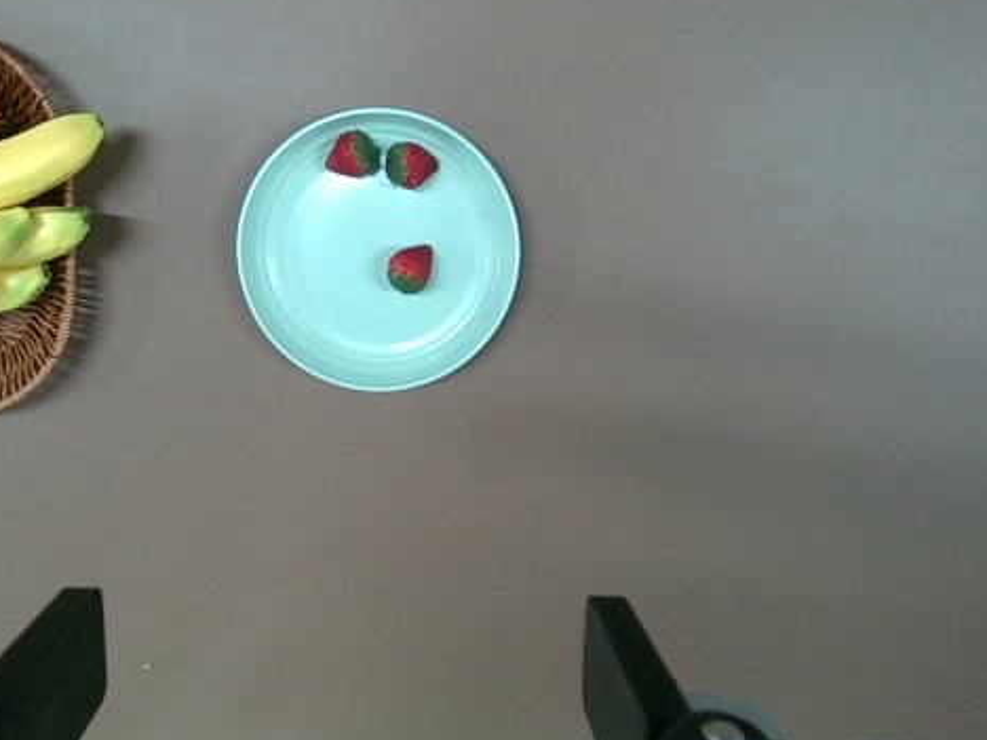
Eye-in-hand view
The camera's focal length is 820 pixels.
**Question:** For the fingers to point straight at the strawberry at pixel x=412, y=266, how much horizontal and vertical travel is needed, in m? Return JSON. Count right and up as positive.
**Answer:** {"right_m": 0.020, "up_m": 0.073}

**Question:** Estimate how far from the lens the strawberry at pixel x=412, y=266 is. (Unit: m) Return JSON.
**Answer:** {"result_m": 0.561}

